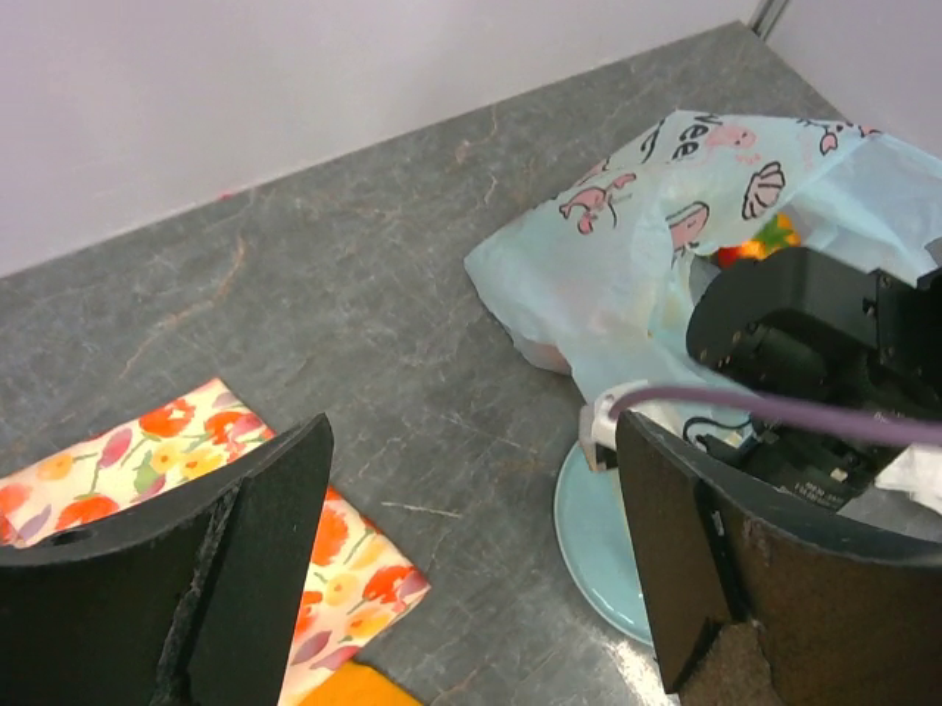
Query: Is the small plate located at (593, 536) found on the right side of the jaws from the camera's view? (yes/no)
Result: Yes
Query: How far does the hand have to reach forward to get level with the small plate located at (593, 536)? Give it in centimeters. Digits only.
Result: 11.1
